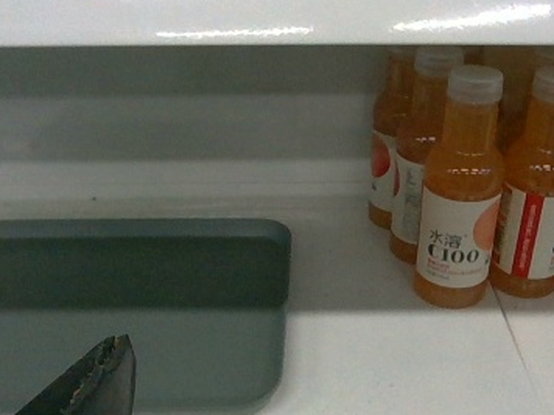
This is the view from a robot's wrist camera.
Quick one: point (285,224) or point (526,355), which is farther out from the camera?
(A) point (285,224) (B) point (526,355)
(A) point (285,224)
I want to know how far point (171,191) is from the camera.
(A) 1600 millimeters (B) 704 millimeters (C) 2413 millimeters (D) 1061 millimeters
(B) 704 millimeters
Which object has the greater depth, point (89,387) or point (302,195)?
(A) point (89,387) (B) point (302,195)
(B) point (302,195)
